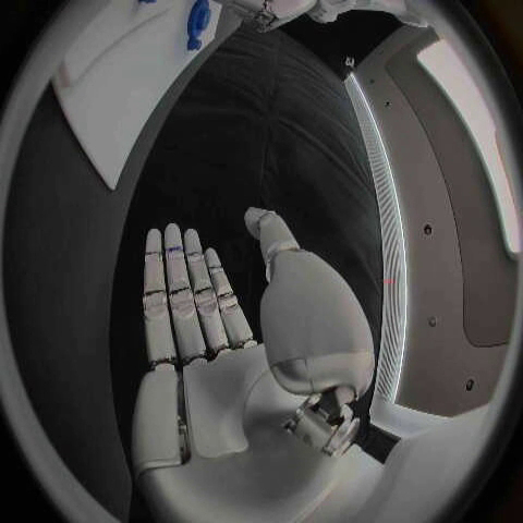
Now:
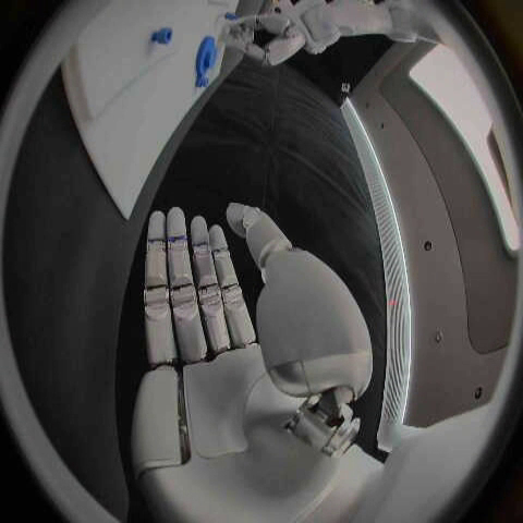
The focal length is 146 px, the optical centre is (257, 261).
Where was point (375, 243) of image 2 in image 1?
[374, 221]
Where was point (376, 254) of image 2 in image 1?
[375, 233]
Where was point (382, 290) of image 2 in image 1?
[380, 270]
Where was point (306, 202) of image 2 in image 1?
[306, 174]
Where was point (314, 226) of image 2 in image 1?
[313, 199]
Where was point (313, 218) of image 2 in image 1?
[312, 191]
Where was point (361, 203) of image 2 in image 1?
[361, 179]
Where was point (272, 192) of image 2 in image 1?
[271, 163]
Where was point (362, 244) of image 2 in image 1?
[361, 221]
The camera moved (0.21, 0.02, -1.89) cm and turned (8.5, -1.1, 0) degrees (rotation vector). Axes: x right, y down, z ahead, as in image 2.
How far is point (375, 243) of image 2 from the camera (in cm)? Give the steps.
Match in image 1: (374, 221)
Lens distortion: too large to triangulate
Estimated depth ~ 121.9 cm
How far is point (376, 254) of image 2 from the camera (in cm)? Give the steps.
Match in image 1: (375, 233)
Lens distortion: too large to triangulate
Estimated depth ~ 117.9 cm
